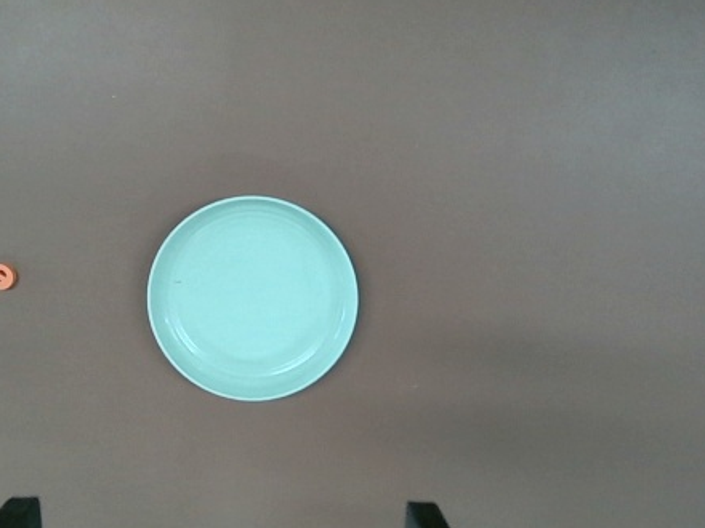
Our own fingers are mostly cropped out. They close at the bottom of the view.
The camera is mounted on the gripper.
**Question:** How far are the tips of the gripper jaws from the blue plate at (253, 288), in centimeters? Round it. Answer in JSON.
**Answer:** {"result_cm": 44}

